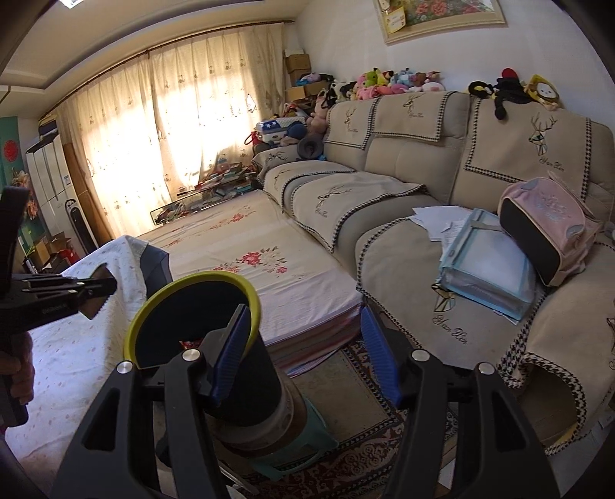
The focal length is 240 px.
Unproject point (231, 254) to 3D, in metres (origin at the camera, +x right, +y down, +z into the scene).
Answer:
(-0.457, 0.022, 1.408)

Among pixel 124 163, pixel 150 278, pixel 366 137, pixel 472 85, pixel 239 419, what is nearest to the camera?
pixel 239 419

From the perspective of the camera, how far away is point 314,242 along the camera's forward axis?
4.379 ft

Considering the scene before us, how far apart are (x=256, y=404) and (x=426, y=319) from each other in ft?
1.49

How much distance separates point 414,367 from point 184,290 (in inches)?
15.99

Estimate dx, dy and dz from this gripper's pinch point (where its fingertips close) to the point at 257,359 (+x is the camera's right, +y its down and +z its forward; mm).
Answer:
(-69, 117, 176)

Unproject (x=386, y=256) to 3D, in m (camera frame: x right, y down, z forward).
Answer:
(0.253, 0.017, 0.708)

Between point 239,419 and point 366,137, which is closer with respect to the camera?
point 239,419

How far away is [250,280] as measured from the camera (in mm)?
1149

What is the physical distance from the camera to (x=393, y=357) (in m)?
0.07

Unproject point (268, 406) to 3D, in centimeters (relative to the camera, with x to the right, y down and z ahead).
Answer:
(-6.9, 28.7, 36.4)

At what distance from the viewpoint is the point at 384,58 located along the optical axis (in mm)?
1274

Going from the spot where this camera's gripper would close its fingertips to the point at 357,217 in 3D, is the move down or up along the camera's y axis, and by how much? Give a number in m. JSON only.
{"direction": "up", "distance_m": 0.172}

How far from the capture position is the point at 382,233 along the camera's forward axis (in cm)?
77.8

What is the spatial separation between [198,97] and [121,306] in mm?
2744

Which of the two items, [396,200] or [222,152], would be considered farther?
[222,152]

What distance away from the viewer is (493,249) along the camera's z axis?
471 mm

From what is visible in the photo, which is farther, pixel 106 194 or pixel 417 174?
pixel 106 194

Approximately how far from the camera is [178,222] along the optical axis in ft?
7.26

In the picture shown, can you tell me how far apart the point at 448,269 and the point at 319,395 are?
0.65m

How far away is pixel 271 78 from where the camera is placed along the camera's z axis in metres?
2.30

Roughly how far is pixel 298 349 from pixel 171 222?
2.14m

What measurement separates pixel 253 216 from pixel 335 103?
1335 millimetres

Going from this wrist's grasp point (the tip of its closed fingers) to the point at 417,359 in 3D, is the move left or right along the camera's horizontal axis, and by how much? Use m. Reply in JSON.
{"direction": "right", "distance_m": 0.038}

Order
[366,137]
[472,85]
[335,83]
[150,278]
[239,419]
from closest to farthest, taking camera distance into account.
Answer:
[239,419]
[150,278]
[472,85]
[366,137]
[335,83]

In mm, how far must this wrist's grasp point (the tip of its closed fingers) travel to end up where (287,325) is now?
777

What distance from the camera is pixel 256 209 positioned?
1.98 metres
